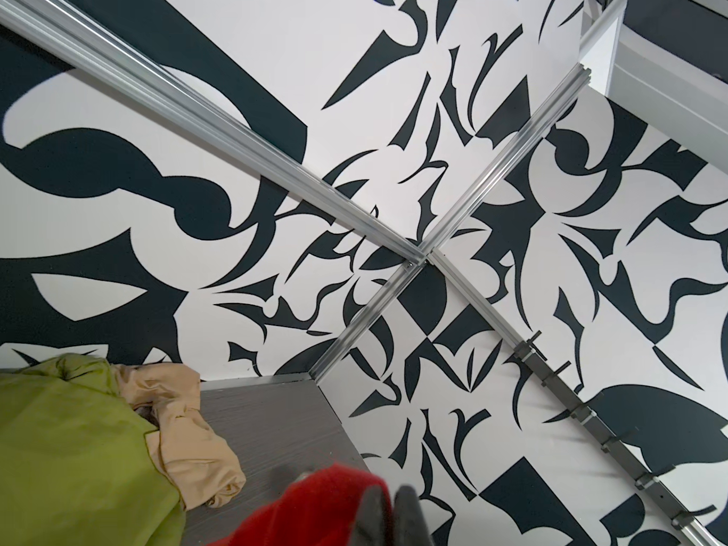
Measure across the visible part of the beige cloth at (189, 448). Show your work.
True span ≈ 22.6 cm
Edges: (150, 364), (217, 506)
Span in the image = √((217 − 150)² + (506 − 364)²) = 157 px
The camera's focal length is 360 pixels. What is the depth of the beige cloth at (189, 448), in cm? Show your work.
Distance = focal length × true span ÷ span in the image = 360 × 22.6 ÷ 157 = 51.8 cm
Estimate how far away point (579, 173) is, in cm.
78.7
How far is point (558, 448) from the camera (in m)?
0.747
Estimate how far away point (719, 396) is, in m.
0.649
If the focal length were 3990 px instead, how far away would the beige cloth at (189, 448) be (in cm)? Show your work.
Distance = focal length × true span ÷ span in the image = 3990 × 22.6 ÷ 157 = 574.4 cm
